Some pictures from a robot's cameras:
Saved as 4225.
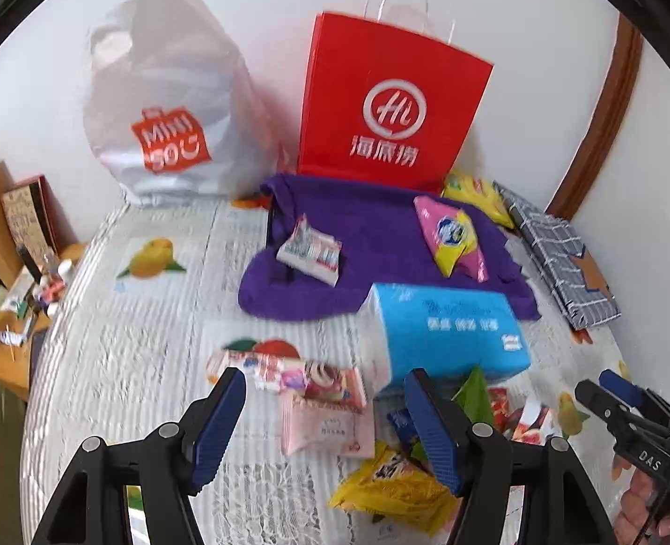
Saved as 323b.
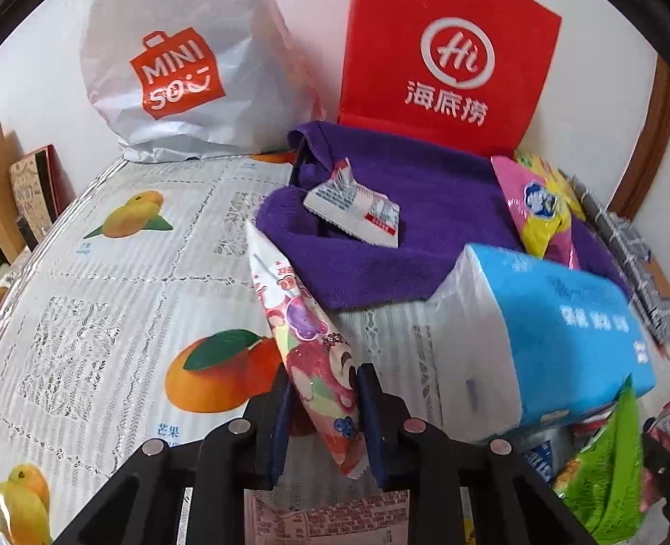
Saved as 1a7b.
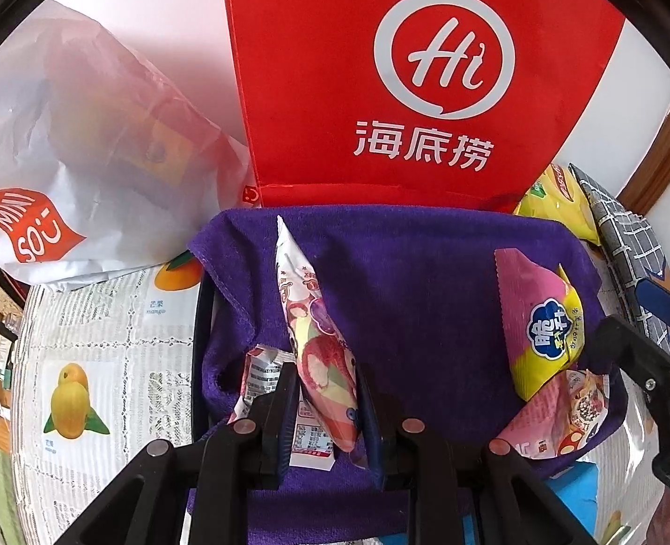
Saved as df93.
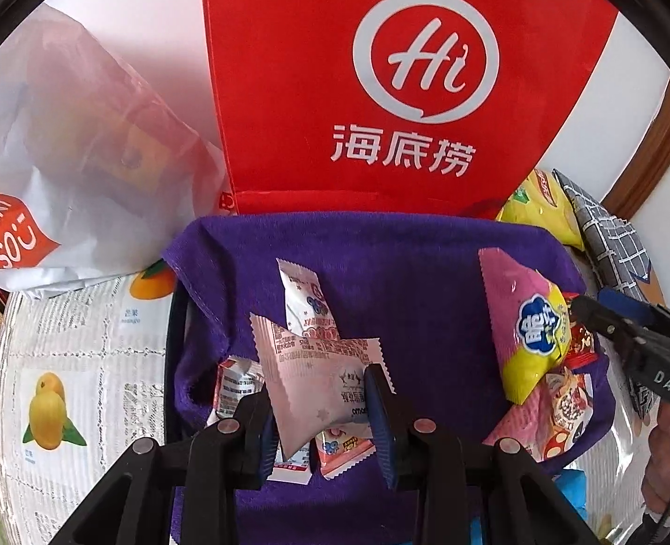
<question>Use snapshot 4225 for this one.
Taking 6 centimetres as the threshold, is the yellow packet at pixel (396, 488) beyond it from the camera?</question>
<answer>yep</answer>
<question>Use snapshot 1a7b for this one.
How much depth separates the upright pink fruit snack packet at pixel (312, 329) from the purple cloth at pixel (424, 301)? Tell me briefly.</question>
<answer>9.4 centimetres more distance.</answer>
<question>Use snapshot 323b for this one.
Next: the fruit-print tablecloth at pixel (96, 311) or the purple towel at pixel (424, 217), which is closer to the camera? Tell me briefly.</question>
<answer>Closer: the fruit-print tablecloth</answer>
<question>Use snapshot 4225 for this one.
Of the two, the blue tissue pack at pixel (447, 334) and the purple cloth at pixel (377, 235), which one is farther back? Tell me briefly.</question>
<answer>The purple cloth sits farther back.</answer>
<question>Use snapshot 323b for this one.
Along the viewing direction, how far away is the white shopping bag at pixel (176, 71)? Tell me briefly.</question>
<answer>I'd say 19.4 centimetres.</answer>
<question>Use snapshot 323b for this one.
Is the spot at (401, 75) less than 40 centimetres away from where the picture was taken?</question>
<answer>yep</answer>
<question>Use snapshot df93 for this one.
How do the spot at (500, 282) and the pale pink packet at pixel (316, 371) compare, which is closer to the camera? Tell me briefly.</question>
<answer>The pale pink packet at pixel (316, 371), by the look of it.</answer>
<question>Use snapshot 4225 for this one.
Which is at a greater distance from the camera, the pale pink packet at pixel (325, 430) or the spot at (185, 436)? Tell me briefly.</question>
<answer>the pale pink packet at pixel (325, 430)</answer>
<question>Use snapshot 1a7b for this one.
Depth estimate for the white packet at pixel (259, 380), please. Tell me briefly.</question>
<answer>About 14.3 centimetres from the camera.</answer>
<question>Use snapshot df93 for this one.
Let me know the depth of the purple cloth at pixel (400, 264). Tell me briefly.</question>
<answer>Maybe 22.0 centimetres.</answer>
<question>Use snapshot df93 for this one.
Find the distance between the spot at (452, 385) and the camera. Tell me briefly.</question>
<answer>It's 17.4 centimetres away.</answer>
